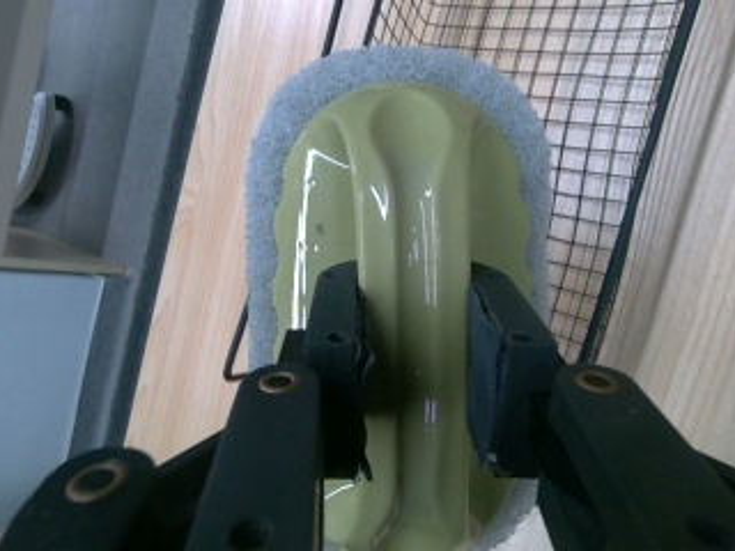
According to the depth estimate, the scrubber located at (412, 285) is 9.1 centimetres from the camera.
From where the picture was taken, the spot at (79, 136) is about 166.3 centimetres away.
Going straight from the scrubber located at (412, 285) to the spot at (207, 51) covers 145.6 centimetres.
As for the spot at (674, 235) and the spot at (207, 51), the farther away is the spot at (207, 51).
